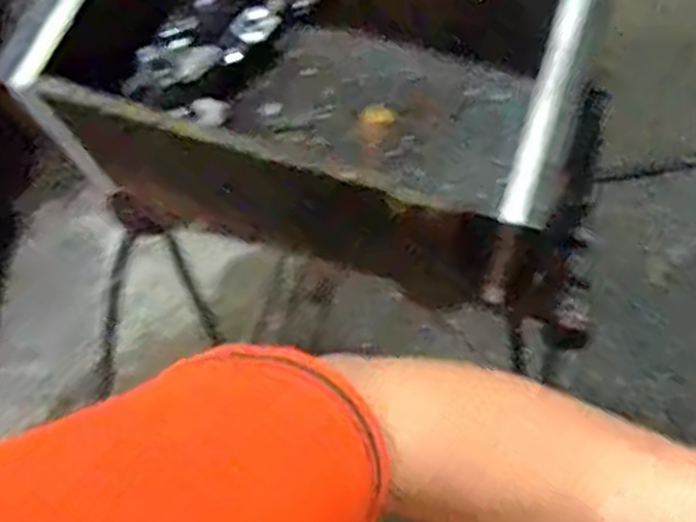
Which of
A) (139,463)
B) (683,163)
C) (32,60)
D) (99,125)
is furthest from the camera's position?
(683,163)

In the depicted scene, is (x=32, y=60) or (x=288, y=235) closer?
(x=32, y=60)

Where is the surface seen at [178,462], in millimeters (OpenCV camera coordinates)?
(-55, 66, 284)

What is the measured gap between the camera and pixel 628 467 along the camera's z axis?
32.4cm

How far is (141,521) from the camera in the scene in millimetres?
274

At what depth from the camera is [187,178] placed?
2.157 ft

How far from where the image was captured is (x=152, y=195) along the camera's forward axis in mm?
659

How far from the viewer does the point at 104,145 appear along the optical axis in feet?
1.989

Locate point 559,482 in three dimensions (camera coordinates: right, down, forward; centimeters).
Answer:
(8.4, 8.8, 32.6)

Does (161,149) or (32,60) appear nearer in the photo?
(32,60)

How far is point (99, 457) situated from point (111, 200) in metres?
0.411

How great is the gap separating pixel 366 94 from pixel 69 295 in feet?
0.941

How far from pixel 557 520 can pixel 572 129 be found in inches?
9.15

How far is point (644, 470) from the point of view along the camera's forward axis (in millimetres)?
323

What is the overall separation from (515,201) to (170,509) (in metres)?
0.259

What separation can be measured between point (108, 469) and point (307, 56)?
0.468 metres

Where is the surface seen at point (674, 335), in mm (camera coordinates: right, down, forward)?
(555, 127, 1359)

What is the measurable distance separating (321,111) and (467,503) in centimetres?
40.2

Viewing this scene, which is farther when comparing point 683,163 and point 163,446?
point 683,163

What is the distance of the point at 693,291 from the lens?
1.365 metres

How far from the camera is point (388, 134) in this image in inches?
26.04

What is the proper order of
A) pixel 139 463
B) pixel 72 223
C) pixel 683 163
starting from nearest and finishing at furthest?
pixel 139 463 → pixel 72 223 → pixel 683 163

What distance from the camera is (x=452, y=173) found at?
0.656 metres
